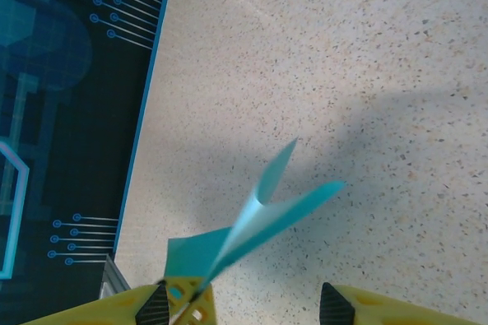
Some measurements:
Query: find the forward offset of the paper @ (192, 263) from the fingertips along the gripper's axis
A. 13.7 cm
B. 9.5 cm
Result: A
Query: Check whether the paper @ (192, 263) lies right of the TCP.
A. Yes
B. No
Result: B
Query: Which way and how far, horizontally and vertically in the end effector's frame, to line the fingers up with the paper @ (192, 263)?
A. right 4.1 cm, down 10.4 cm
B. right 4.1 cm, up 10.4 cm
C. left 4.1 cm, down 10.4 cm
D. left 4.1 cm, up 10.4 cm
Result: C
